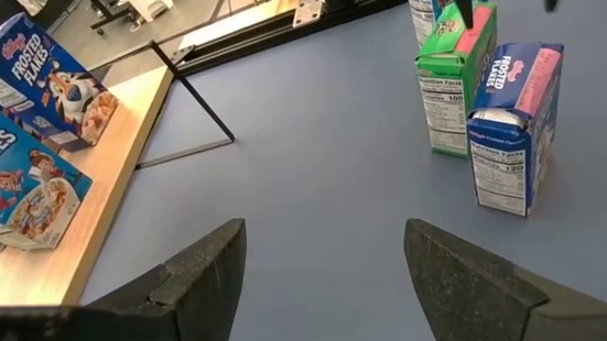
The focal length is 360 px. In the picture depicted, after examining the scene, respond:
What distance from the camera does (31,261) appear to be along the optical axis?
0.975ft

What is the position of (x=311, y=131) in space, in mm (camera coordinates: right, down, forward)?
(9, -51, 467)

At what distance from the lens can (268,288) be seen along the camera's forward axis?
0.357m

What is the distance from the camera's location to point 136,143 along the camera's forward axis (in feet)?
1.147

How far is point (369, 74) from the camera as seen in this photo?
1.597 feet

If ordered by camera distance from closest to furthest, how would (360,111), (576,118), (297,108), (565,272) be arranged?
(565,272), (576,118), (360,111), (297,108)

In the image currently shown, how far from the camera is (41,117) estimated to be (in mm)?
335

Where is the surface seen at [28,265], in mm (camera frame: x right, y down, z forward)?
(-235, 81, 294)

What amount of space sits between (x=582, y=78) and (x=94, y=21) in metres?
5.284

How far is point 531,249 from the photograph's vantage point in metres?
0.284

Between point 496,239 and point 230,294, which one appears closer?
point 230,294

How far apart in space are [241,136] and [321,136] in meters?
0.132

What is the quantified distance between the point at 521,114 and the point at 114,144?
35.5 centimetres

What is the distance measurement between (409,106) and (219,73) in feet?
1.253

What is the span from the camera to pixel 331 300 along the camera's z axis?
324 mm

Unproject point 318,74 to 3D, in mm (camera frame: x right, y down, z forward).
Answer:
(22, -144, 534)

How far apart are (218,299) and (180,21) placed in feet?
11.979

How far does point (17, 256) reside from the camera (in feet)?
1.014

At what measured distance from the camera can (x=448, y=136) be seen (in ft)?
1.104

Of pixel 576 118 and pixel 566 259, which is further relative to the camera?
pixel 576 118

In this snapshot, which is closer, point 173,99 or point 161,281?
point 161,281

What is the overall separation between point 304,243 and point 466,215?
0.514ft

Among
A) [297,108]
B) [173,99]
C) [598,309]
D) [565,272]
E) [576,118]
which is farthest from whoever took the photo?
[173,99]
